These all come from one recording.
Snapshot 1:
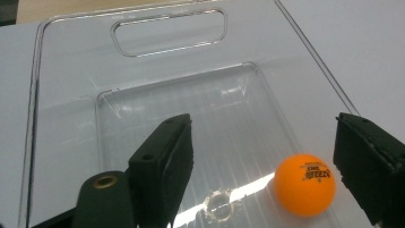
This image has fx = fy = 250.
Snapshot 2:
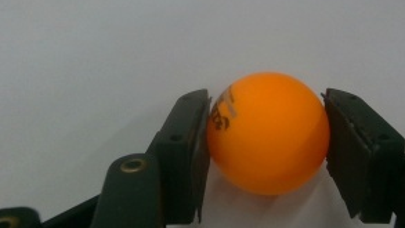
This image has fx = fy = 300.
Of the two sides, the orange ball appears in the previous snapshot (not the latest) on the right.
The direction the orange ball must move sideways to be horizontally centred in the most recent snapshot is left.
